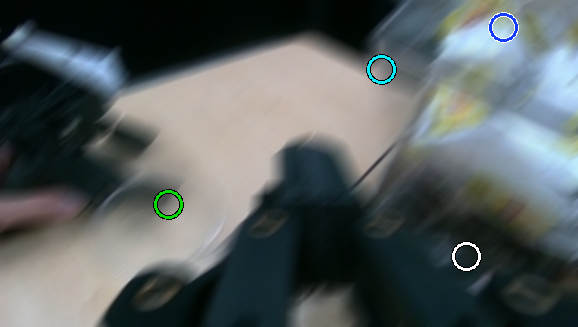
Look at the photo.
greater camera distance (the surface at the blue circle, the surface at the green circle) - the surface at the green circle
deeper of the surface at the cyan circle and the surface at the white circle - the surface at the white circle
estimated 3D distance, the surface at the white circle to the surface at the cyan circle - 4.7 inches
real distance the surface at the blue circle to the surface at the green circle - 11.0 inches
